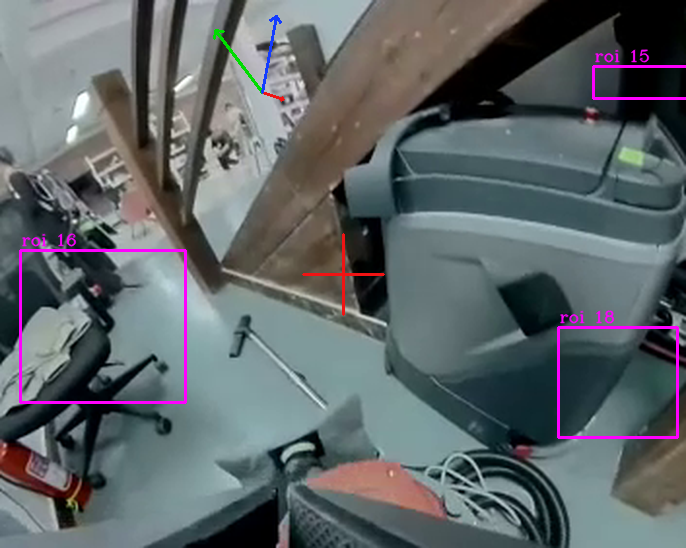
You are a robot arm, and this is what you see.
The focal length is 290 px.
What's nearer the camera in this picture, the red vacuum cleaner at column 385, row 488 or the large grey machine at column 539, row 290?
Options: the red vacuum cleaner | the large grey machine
the red vacuum cleaner
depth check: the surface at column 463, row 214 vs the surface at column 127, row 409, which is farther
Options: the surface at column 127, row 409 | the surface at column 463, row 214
the surface at column 127, row 409
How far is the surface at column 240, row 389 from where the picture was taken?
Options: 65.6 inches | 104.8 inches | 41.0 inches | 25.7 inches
41.0 inches
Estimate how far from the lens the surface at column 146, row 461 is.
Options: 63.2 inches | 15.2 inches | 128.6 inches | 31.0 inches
31.0 inches
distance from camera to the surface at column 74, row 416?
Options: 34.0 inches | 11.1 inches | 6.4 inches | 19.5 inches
34.0 inches
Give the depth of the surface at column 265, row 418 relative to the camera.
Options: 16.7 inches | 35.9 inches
35.9 inches
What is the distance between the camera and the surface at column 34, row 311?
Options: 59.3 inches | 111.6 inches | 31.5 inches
31.5 inches
